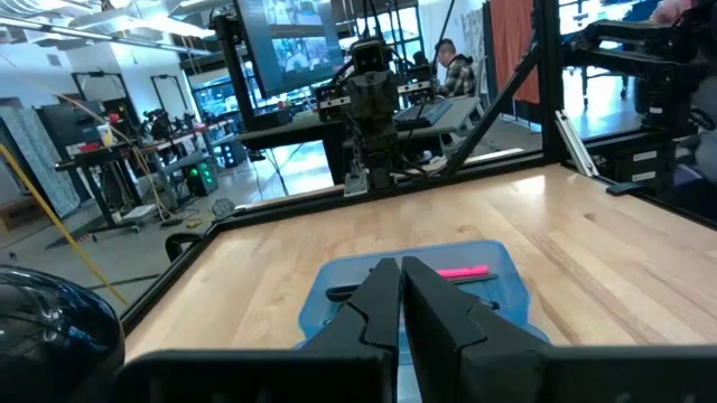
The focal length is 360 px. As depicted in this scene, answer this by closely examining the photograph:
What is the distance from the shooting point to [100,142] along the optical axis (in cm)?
380.6

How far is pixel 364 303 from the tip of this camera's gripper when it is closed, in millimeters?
36

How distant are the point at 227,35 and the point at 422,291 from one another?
1338 millimetres

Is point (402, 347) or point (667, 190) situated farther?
point (667, 190)

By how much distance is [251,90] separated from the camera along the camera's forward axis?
1.264 meters

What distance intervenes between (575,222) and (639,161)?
1.183ft

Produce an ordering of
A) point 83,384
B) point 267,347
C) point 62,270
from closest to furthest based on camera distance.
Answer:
1. point 83,384
2. point 267,347
3. point 62,270

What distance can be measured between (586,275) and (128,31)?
5.837 m

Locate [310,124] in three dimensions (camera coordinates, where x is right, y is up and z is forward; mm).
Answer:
(-168, 267, 1207)

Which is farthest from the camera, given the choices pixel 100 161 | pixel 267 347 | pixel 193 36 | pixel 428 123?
pixel 193 36

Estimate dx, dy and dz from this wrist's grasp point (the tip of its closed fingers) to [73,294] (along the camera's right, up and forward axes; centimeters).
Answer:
(-15.8, -2.7, 7.5)

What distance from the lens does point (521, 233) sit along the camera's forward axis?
19.76 inches

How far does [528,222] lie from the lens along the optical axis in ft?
1.728

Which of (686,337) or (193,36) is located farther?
(193,36)

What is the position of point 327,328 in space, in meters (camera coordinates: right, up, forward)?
(-0.006, -0.022, 0.065)

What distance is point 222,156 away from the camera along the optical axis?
16.343 feet

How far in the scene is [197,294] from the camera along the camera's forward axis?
530 millimetres

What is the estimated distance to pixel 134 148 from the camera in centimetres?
386.5

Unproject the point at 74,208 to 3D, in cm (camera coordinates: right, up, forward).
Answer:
(-351.4, -4.6, 439.5)

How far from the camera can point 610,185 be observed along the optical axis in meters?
0.589

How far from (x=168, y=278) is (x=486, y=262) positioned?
0.487 metres

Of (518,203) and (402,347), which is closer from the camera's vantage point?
(402,347)

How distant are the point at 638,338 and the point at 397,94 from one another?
40.6 centimetres

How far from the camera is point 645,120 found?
743mm

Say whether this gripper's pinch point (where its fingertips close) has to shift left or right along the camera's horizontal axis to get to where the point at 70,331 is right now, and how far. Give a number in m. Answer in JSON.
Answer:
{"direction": "left", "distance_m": 0.149}

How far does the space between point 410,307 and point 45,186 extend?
5435 mm

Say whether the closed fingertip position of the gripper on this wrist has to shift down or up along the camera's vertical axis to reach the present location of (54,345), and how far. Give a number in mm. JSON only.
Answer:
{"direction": "down", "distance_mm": 45}
